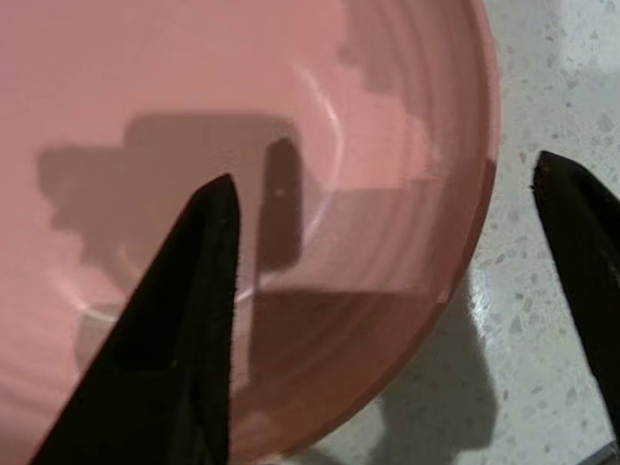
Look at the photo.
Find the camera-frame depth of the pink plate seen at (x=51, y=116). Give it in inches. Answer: 6.8 inches
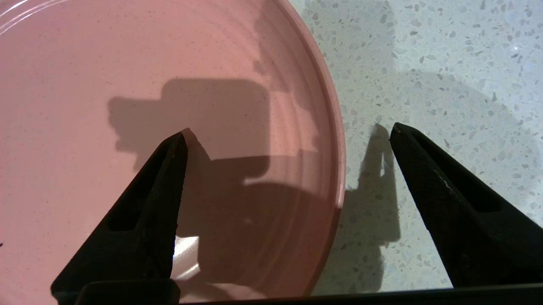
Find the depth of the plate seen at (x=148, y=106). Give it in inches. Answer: 5.2 inches
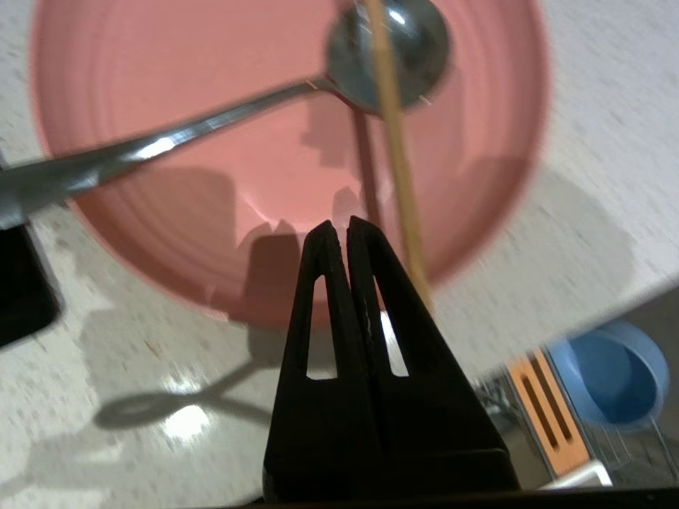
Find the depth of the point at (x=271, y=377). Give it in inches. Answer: 7.7 inches
